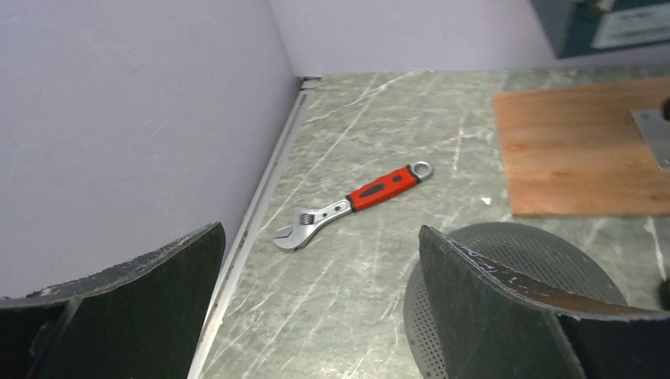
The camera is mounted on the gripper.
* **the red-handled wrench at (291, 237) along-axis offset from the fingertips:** 7 inches
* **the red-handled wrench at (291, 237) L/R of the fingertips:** left
